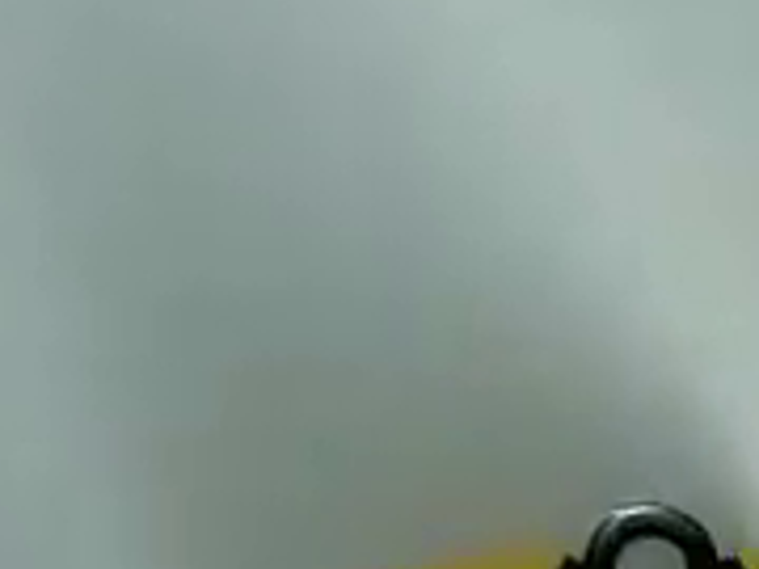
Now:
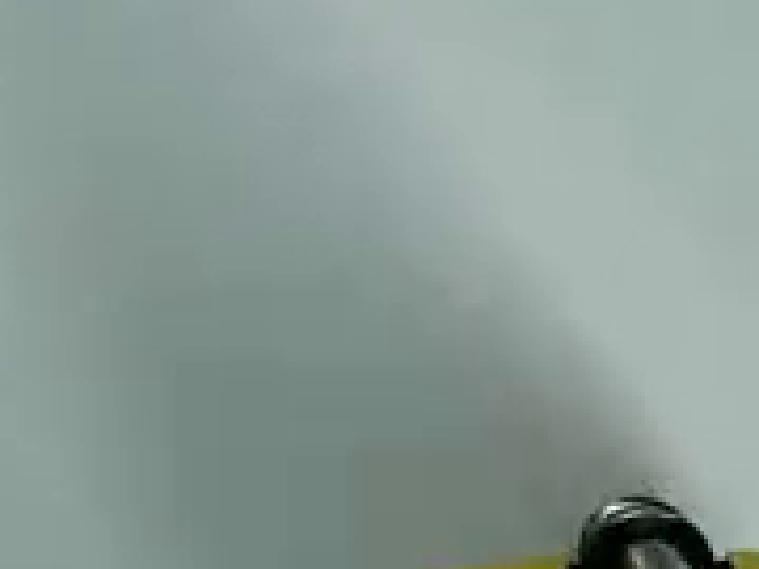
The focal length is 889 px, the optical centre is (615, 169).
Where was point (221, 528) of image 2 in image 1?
[455, 472]
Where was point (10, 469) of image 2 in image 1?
[174, 400]
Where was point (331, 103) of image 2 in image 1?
out of view
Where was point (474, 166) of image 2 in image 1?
out of view
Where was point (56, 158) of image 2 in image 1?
[259, 39]
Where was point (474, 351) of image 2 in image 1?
out of view
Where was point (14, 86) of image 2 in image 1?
out of view
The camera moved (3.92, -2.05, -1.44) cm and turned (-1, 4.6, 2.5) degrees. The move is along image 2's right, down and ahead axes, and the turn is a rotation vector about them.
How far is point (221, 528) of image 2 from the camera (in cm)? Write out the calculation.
Match in image 1: (455, 472)
Lens distortion: too large to triangulate
Depth by eye ≈ 14.0 cm
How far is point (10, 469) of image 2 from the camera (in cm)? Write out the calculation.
Match in image 1: (174, 400)
Lens distortion: too large to triangulate
Depth by eye ≈ 13.9 cm
